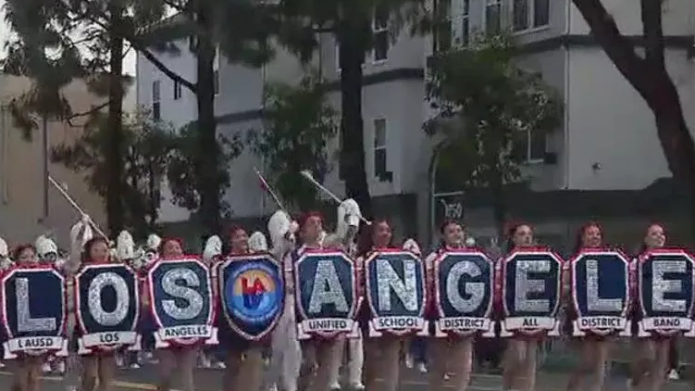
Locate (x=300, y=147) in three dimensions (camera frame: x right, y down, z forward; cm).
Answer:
(-109, -110, 3898)

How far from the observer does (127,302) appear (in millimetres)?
16541

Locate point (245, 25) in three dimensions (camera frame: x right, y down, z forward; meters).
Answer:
(-1.89, -3.15, 31.22)

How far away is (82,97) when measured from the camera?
189ft

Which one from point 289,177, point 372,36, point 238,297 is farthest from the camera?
point 289,177

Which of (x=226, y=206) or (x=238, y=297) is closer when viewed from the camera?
(x=238, y=297)

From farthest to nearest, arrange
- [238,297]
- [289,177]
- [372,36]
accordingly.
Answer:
[289,177]
[372,36]
[238,297]

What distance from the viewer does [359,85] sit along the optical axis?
104 ft

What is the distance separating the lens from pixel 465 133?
32523 mm

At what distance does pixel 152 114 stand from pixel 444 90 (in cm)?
1961

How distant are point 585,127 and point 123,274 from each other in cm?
2001

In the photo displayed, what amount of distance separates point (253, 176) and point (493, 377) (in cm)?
2101

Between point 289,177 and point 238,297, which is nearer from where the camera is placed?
point 238,297

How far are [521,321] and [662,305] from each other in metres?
1.52

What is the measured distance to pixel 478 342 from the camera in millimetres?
23482

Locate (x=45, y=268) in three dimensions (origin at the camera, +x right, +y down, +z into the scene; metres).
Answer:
(-2.96, 0.71, 16.38)

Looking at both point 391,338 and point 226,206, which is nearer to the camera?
point 391,338

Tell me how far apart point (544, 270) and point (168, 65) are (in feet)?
106

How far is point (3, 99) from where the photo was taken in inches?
2274

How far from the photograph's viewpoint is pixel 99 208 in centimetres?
5952

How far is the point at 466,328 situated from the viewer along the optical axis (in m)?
17.4

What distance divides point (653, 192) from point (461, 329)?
58.6ft

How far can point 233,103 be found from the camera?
46.8m
